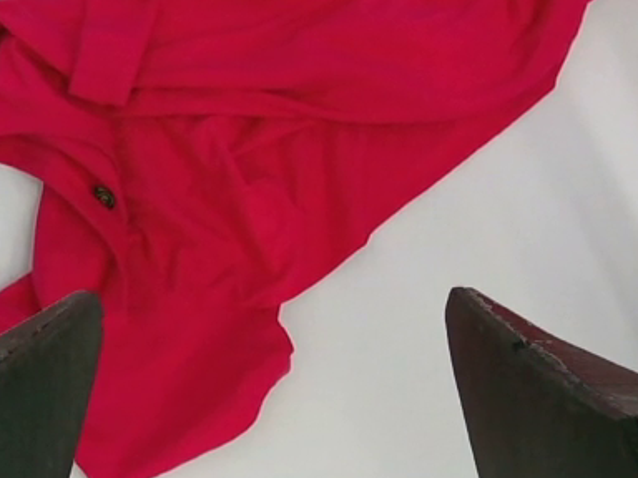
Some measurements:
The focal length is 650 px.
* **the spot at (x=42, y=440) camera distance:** 10.9 centimeters
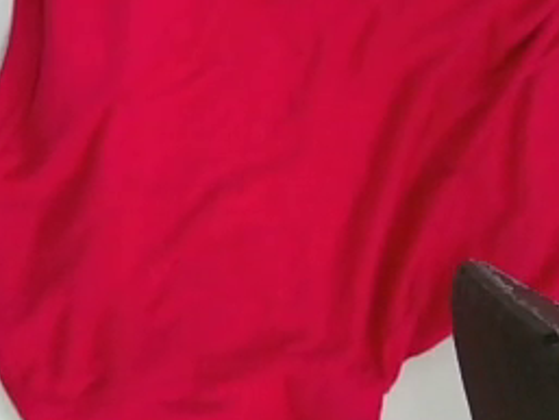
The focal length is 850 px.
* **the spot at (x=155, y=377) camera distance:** 44.3 centimeters
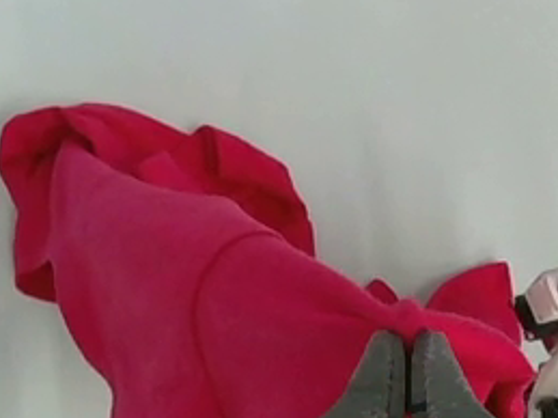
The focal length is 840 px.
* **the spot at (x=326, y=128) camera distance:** 61.0 centimeters
